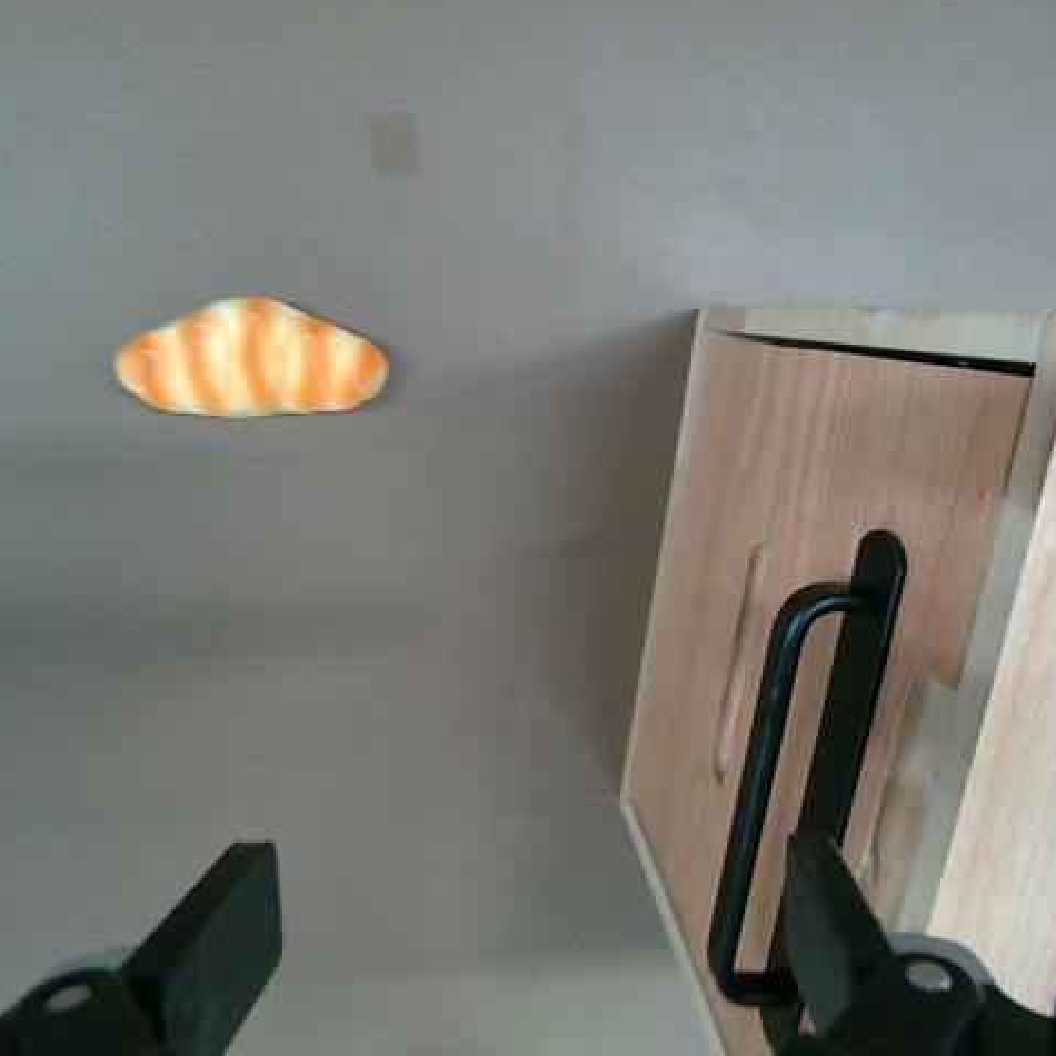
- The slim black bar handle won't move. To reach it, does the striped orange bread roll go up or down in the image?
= down
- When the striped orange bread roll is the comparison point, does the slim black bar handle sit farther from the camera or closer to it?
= closer
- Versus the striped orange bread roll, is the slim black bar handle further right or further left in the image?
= right
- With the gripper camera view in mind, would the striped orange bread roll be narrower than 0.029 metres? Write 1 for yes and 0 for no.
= 0
